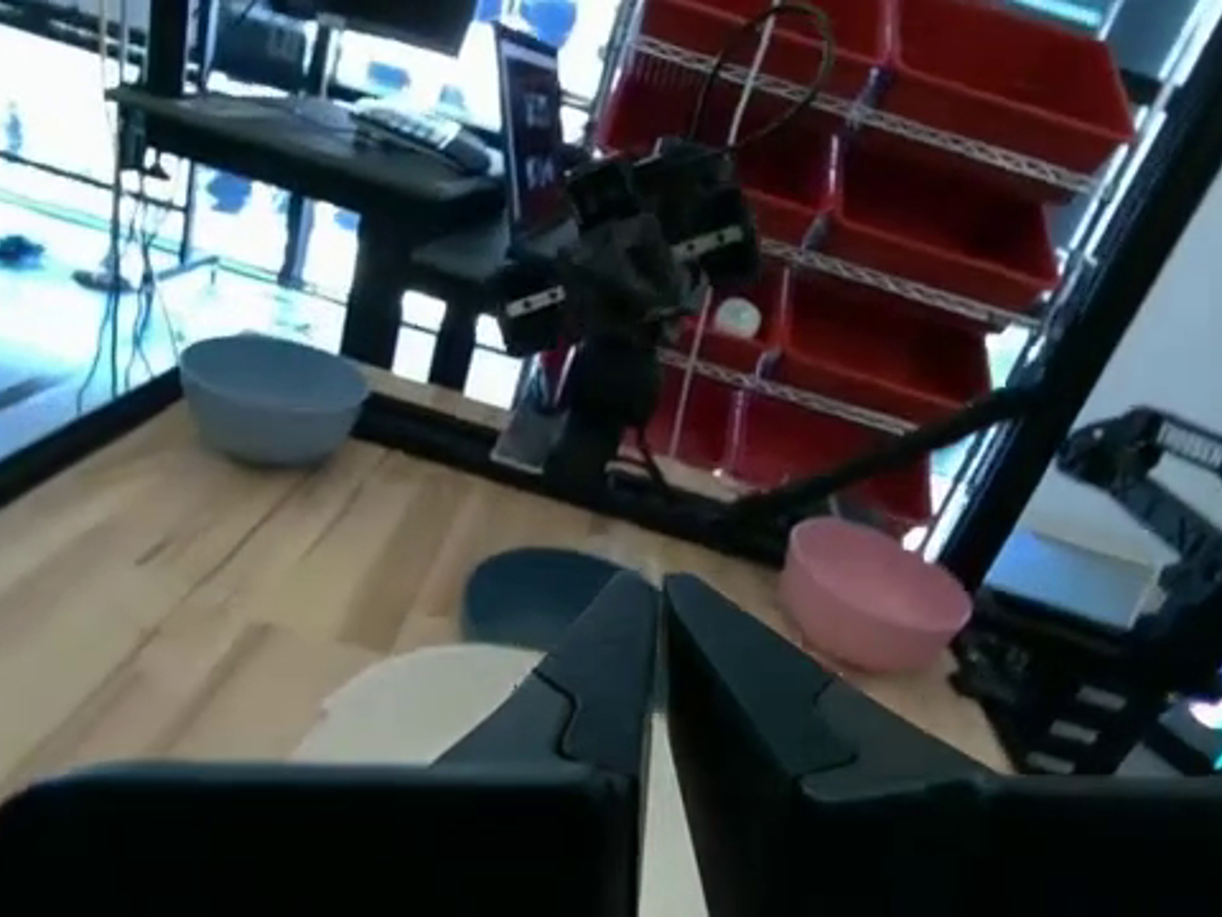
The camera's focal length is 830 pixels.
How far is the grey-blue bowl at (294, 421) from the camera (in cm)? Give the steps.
Real size: about 13.0 cm
Edges: (183, 385), (356, 419)
Apparent size = sqrt((356 - 183)^2 + (419 - 385)^2) = 176 px
Distance from the camera = focal length * real size / apparent size = 830 * 13.0 / 176 = 61.3 cm
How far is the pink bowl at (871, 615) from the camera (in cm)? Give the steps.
Real size: about 13.0 cm
Edges: (786, 565), (949, 635)
Apparent size = sqrt((949 - 786)^2 + (635 - 565)^2) = 177 px
Distance from the camera = focal length * real size / apparent size = 830 * 13.0 / 177 = 61.0 cm
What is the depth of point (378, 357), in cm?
105.6
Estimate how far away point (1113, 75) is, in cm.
197.1
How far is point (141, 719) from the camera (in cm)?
42.2
